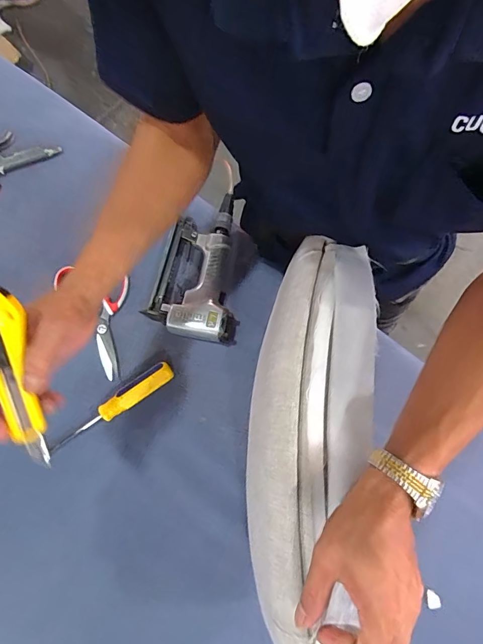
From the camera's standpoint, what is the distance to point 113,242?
0.393m

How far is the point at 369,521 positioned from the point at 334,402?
0.108 meters

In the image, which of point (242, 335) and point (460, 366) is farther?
point (242, 335)

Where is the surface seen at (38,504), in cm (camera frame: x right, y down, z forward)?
(-27.1, 24.3, 52.4)

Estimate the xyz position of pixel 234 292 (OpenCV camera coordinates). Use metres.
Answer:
(-0.011, -0.048, 0.625)

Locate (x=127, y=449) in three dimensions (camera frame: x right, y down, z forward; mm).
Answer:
(-161, 179, 553)

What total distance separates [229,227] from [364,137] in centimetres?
40.8

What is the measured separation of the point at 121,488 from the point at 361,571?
14.24 inches

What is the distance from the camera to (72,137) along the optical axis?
0.720 metres

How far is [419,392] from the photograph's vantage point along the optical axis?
1.116ft

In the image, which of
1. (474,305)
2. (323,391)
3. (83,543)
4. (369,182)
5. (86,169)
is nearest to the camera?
(369,182)

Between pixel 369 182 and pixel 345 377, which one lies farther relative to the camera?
pixel 345 377

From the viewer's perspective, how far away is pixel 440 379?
12.94 inches

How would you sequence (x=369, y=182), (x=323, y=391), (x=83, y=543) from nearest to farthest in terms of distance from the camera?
(x=369, y=182), (x=323, y=391), (x=83, y=543)

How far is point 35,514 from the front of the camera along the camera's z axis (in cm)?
51.9

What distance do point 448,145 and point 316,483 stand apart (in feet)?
0.944

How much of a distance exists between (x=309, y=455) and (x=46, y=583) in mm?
387

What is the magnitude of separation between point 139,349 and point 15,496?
251 mm

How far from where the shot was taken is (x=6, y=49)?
5.085ft

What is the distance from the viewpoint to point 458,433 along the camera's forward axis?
31.2cm

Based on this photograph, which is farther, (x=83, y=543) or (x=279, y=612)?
(x=83, y=543)

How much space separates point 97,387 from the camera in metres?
0.569

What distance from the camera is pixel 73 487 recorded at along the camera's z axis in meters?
0.533
